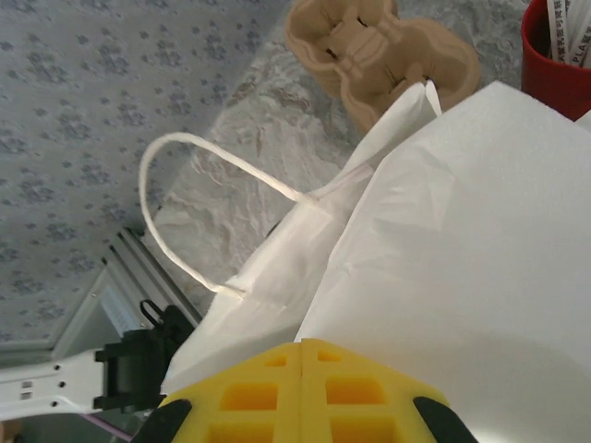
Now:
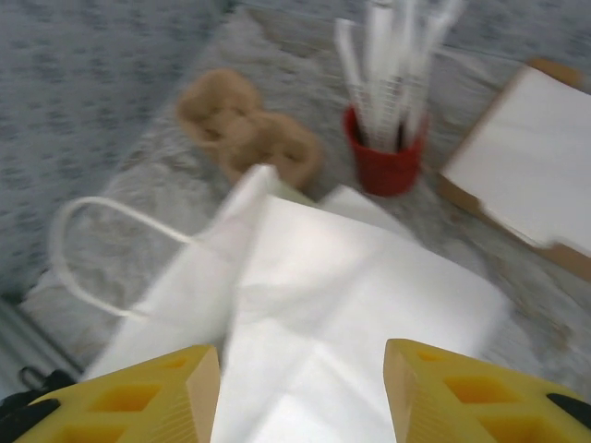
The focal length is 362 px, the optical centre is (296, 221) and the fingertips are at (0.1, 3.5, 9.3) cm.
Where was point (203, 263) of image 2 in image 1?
[319, 227]
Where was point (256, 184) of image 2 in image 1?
[406, 112]
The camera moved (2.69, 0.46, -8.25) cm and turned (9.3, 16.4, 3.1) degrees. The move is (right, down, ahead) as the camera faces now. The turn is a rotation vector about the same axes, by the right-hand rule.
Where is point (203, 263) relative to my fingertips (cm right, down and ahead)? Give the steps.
Same point in image 1: (319, 227)
Lens distortion: small
Without the rotation = (319, 227) rotated by (-9.3, -16.4, -3.1) degrees = (215, 289)
Disparity in y = 289 − 263 = 26 px
Pixels from centre = 289 − 221 = 68 px
Depth = (focal length × move down − pixels from centre × move ahead) / disparity = (362 × 0.46 − 68 × (-8.25)) / 26 = (166.52 − (-561)) / 26 = 727.52 / 26 = 28.0 cm
Right of the camera = (x − centre x) × depth / focal length = (203 − 296) × 28.0 / 362 = -7.2 cm
Down from the camera = (y − centre y) × depth / focal length = (263 − 221) × 28.0 / 362 = 3.2 cm
From the fingertips = (right, down, depth) − fingertips = (-7.2, 3.2, 28.0) − (0.1, 3.5, 9.3) = (-7.3, -0.3, 18.7) cm
If I closed now, would that point be between the fingertips? no
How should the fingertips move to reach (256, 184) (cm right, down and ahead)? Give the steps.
Same point in image 1: (406, 112)
Lens distortion: small
Without the rotation = (406, 112) rotated by (-9.3, -16.4, -3.1) degrees = (293, 174)
Disparity in x = 293 − 256 = 37 px
Pixels from centre = 293 − 296 = -3 px
Depth = (focal length × move right − pixels from centre × move ahead) / disparity = (362 × 2.69 − (-3) × (-8.25)) / 37 = (973.78 − 24.75) / 37 = 949.03 / 37 = 25.6 cm
Right of the camera = (x − centre x) × depth / focal length = (256 − 296) × 25.6 / 362 = -2.8 cm
Down from the camera = (y − centre y) × depth / focal length = (184 − 221) × 25.6 / 362 = -2.6 cm
From the fingertips = (right, down, depth) − fingertips = (-2.8, -2.6, 25.6) − (0.1, 3.5, 9.3) = (-2.9, -6.1, 16.3) cm
If I closed now, would that point be between the fingertips? no
